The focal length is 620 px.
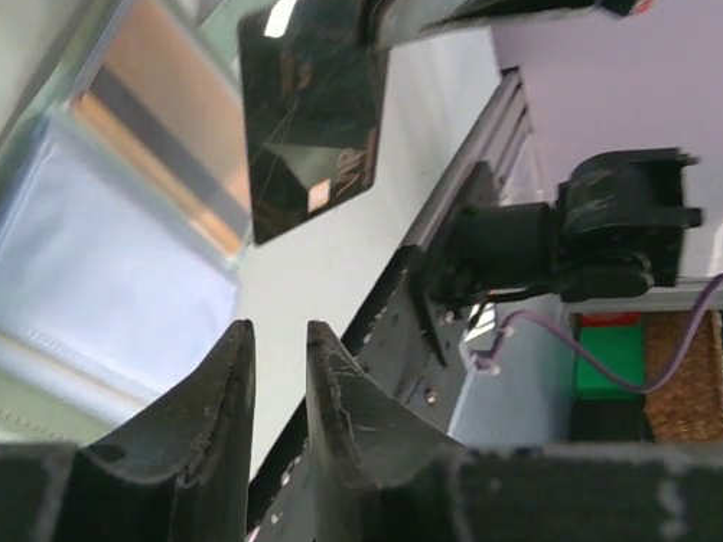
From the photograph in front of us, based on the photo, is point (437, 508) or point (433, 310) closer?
point (437, 508)

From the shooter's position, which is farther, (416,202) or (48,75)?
(416,202)

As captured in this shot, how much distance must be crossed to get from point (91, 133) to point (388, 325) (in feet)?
0.746

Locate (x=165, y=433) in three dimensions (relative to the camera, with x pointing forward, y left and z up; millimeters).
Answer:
(79, 26, -21)

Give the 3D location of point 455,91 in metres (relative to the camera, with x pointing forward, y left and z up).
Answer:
(0.521, -0.075, 0.148)

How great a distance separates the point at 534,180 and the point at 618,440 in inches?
12.63

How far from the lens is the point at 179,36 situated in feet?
0.715

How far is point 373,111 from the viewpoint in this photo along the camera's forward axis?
0.662 feet

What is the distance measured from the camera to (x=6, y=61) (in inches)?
6.53

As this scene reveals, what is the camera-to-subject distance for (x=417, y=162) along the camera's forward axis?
438mm

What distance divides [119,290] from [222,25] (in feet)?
0.407

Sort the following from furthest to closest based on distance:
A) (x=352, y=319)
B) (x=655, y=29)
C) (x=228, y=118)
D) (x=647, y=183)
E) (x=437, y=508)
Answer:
(x=655, y=29) → (x=647, y=183) → (x=352, y=319) → (x=228, y=118) → (x=437, y=508)

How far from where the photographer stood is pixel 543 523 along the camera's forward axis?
0.106 ft

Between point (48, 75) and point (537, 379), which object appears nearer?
point (48, 75)

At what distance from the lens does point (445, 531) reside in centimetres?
3.3

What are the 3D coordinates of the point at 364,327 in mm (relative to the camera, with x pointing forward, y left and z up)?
(351, 0, -32)

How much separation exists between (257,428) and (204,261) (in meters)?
0.081

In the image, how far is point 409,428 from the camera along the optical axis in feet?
0.277

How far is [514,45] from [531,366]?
35.0 cm

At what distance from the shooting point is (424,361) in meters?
0.410

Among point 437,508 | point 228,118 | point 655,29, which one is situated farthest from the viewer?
point 655,29

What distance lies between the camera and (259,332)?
0.867 feet

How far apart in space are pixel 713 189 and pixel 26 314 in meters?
0.391
